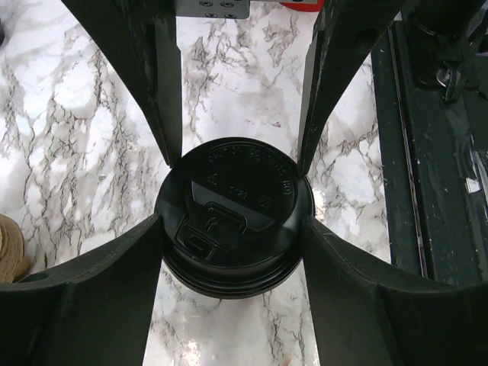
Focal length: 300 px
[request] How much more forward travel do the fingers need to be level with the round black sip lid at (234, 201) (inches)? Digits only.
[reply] 0.3
